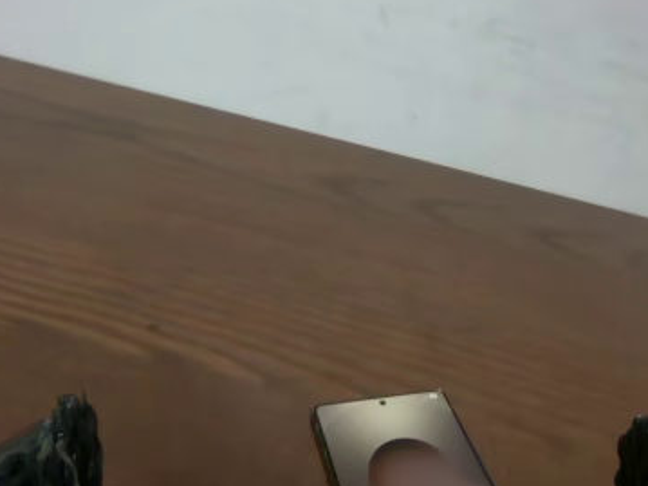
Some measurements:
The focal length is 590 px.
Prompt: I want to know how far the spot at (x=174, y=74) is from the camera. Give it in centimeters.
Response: It's 60.2 cm away.

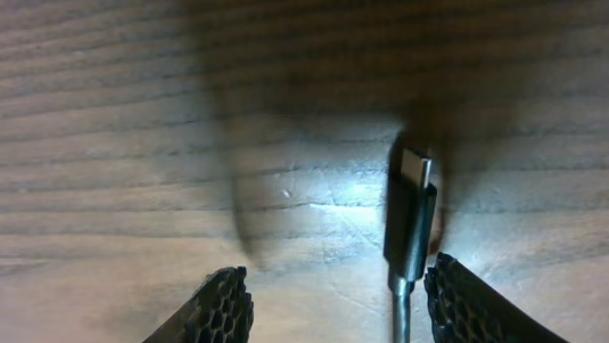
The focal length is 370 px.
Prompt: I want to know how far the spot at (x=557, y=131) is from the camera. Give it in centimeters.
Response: It's 7.1 cm away.

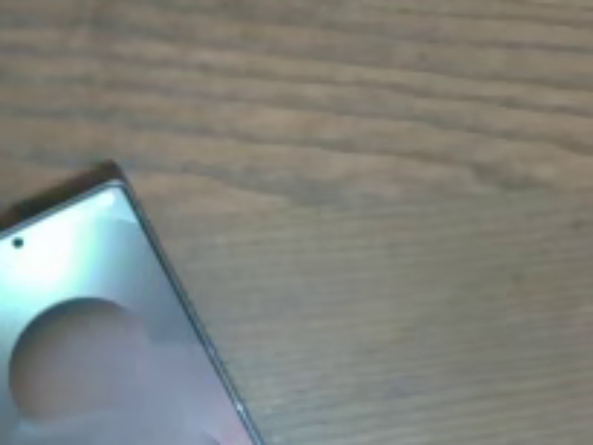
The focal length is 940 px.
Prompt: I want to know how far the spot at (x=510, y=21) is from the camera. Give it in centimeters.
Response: It's 39.7 cm away.

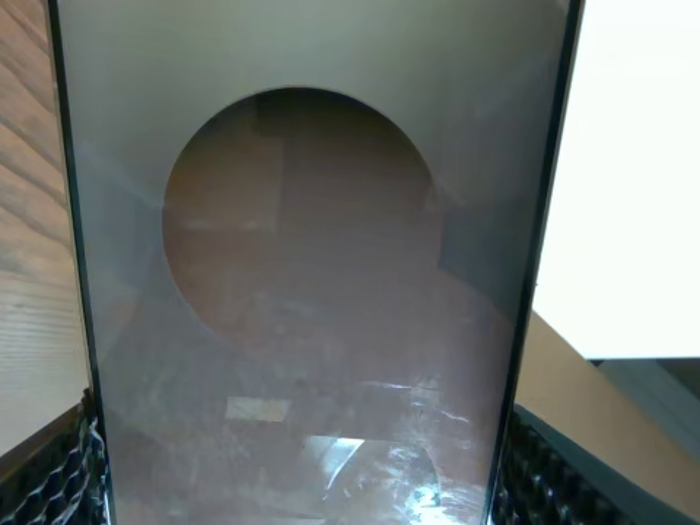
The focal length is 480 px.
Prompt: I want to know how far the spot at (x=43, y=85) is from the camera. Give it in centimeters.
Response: It's 13.3 cm away.

